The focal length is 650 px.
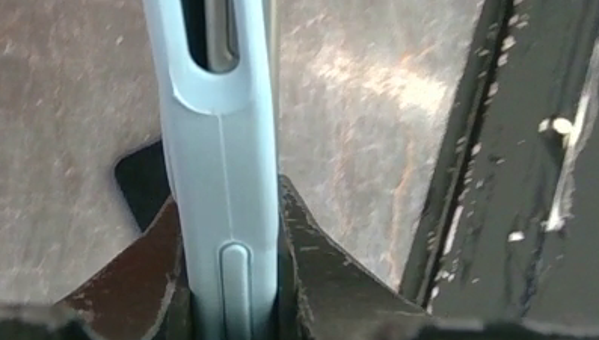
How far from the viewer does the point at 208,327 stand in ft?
0.280

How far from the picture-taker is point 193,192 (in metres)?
0.074

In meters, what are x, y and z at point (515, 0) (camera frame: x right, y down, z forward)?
(0.145, -0.115, 0.445)

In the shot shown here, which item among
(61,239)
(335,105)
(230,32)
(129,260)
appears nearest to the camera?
(230,32)

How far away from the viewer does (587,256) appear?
449mm

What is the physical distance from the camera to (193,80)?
0.066m

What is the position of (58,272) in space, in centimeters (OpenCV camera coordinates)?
(-14.9, 6.3, 39.8)

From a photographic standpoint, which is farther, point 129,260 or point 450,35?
point 450,35

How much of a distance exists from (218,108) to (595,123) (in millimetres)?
435

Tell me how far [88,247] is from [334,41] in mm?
204

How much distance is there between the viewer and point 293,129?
16.58 inches

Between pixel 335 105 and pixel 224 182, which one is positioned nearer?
pixel 224 182

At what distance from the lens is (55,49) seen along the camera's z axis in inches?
15.59

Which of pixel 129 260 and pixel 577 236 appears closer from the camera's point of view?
pixel 129 260

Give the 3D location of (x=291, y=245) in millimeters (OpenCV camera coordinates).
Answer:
(-1, 11, 102)

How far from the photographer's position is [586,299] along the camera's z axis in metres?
0.449

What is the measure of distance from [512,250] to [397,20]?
0.549 ft

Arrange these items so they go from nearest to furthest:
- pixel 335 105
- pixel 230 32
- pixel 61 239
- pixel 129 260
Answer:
pixel 230 32 → pixel 129 260 → pixel 61 239 → pixel 335 105

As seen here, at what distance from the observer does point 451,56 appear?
43.8 cm

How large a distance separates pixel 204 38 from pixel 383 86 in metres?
0.373

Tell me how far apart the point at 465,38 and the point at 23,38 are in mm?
289

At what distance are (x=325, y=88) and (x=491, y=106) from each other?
112mm

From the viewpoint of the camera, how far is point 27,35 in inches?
15.47
